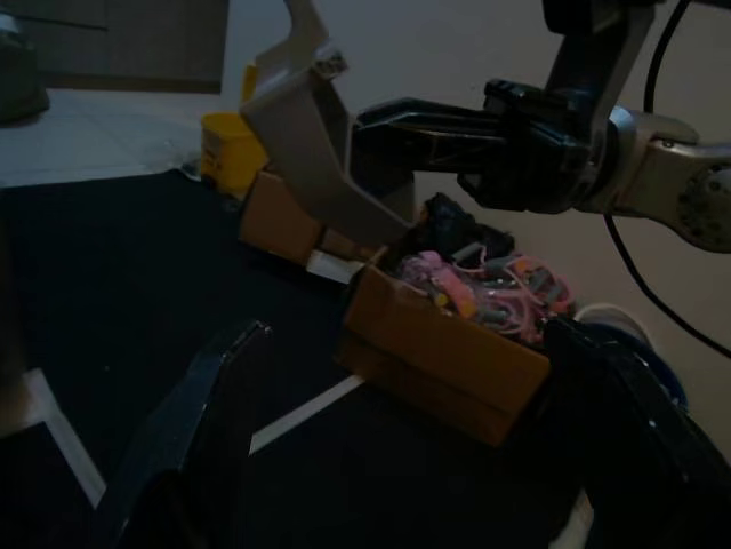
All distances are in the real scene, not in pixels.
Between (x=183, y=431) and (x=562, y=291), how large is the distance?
1032mm

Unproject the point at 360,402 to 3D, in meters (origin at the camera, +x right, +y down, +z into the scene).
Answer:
(-0.019, 0.269, 0.967)

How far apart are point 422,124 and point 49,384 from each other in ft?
2.891

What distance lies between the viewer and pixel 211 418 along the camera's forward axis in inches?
2.84

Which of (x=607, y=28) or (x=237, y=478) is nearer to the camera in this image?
(x=237, y=478)

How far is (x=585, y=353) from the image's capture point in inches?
3.46

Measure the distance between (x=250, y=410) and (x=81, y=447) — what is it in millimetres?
820

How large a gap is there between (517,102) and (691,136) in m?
0.115

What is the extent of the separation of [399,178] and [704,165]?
6.49 inches

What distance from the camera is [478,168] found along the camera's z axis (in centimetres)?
20.9

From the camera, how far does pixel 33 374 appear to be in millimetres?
804

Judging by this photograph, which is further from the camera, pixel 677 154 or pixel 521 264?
pixel 521 264

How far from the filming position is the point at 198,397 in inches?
2.90

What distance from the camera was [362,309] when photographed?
92.5 cm

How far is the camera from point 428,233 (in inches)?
41.95

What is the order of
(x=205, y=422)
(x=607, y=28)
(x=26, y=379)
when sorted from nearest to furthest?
(x=205, y=422), (x=607, y=28), (x=26, y=379)

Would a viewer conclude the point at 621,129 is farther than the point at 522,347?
No

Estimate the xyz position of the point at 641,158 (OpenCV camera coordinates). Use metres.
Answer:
(0.142, -0.060, 0.239)

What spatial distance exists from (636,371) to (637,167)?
0.203 m

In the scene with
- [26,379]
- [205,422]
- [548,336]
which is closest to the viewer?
[205,422]

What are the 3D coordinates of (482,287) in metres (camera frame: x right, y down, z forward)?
(0.230, 0.029, 0.942)

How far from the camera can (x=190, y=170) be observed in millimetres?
1478

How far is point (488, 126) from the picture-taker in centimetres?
20.3
